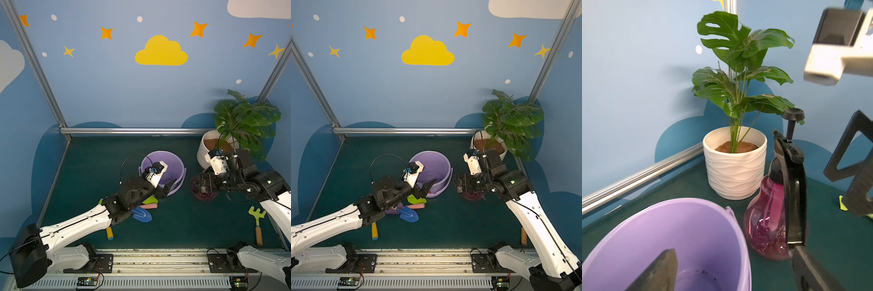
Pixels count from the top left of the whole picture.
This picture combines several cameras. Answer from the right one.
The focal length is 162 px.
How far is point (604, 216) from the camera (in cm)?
46.3
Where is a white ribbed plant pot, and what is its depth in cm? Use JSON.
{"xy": [735, 171], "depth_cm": 44.3}
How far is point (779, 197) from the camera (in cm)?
29.5
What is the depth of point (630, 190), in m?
0.499
